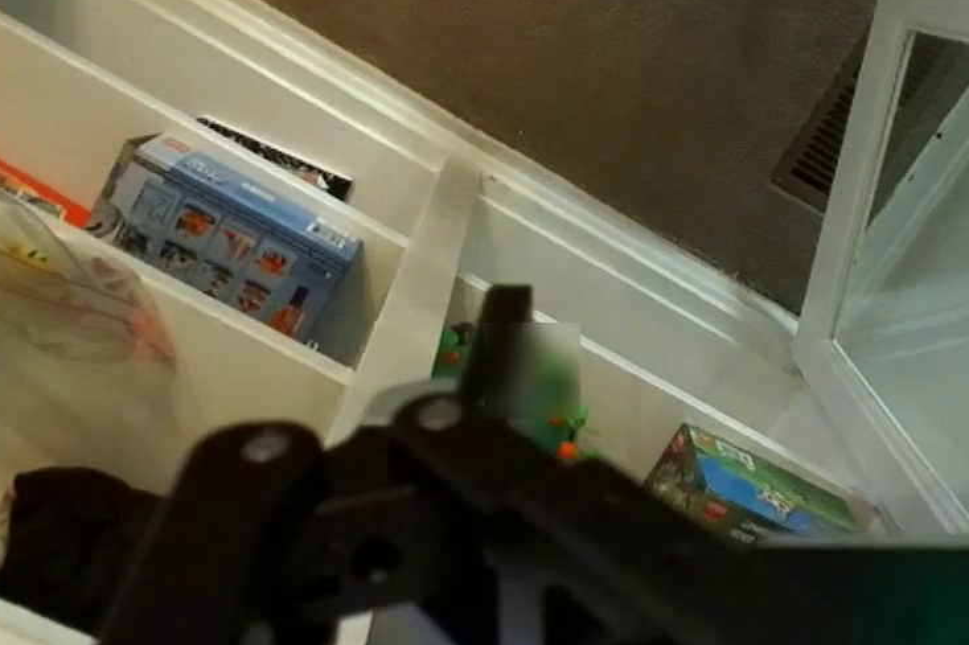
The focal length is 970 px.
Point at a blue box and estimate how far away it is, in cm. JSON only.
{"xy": [184, 210], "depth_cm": 79.7}
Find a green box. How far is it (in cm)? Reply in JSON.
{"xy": [736, 491], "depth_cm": 87.0}
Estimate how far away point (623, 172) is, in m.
1.305
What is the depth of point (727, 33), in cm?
126.5
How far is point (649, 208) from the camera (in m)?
1.323
